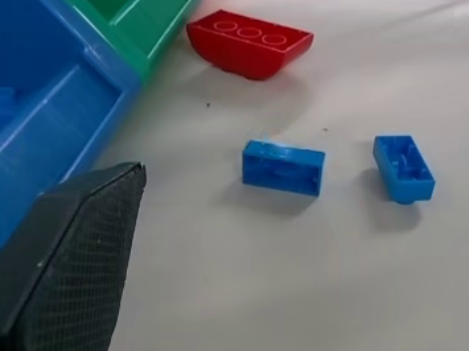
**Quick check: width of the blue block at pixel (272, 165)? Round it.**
~2 centimeters

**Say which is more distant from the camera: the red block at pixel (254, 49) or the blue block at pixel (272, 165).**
the red block

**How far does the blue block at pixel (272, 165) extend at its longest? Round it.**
~3 centimeters

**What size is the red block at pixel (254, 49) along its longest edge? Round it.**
~6 centimeters

